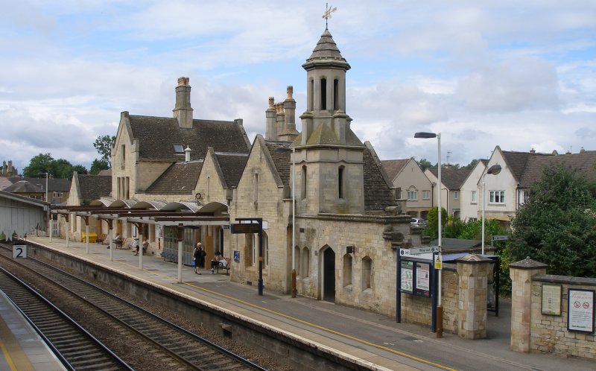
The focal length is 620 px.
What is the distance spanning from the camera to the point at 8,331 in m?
18.7

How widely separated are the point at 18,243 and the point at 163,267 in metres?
20.7

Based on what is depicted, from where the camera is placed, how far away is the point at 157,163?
149 feet

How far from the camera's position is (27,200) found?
26594mm

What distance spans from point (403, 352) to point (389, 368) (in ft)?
6.26

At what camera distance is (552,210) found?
24453 mm

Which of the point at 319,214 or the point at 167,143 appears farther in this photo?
the point at 167,143

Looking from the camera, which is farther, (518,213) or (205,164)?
(205,164)

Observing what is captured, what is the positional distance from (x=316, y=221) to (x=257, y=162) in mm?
4762

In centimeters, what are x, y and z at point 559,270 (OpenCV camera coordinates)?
(998, 326, 2369)

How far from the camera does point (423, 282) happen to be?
17453mm

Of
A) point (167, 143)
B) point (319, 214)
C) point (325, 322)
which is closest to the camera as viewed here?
point (325, 322)

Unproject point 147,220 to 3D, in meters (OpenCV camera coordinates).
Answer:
(-7.42, 1.70, 30.45)

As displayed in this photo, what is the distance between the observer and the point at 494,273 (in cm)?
2241

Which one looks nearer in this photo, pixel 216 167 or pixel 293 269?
pixel 293 269

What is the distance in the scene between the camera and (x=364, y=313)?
65.6 ft

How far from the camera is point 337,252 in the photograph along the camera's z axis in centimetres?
2147

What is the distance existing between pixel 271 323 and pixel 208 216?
1434cm

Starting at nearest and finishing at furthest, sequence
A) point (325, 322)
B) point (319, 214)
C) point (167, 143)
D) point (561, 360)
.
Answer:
point (561, 360) → point (325, 322) → point (319, 214) → point (167, 143)

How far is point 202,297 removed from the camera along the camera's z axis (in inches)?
886

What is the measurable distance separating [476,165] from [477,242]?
3037 centimetres

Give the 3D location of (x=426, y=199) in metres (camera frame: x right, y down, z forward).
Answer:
(14.25, 1.53, 68.69)

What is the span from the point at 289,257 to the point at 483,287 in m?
9.43
